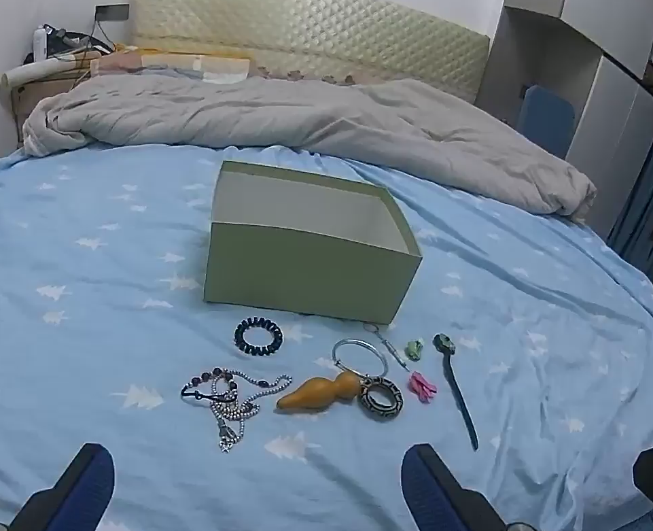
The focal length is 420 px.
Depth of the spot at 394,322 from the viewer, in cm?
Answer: Looks like 54.2 centimetres.
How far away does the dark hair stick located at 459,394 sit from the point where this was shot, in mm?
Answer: Maybe 453 millimetres.
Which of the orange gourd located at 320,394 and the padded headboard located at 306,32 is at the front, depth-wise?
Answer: Pretty sure it's the orange gourd.
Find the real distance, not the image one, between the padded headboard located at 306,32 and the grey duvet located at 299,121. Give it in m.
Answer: ~1.142 metres
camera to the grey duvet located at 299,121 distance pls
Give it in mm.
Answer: About 953 millimetres from the camera.
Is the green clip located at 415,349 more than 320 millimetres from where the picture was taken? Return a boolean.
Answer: true
